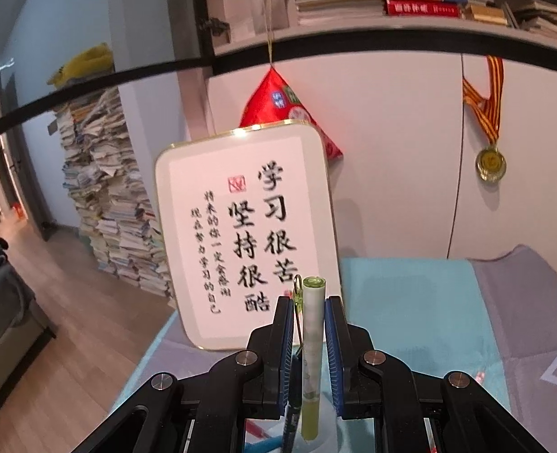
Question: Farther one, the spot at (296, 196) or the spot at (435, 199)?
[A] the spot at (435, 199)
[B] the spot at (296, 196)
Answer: [A]

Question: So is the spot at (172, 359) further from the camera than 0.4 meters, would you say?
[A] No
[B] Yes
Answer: [A]

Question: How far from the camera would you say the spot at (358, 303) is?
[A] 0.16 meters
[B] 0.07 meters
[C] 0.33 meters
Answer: [C]

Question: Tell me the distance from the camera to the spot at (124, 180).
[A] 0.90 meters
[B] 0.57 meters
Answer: [A]

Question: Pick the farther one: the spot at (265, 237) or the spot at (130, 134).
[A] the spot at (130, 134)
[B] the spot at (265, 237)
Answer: [A]

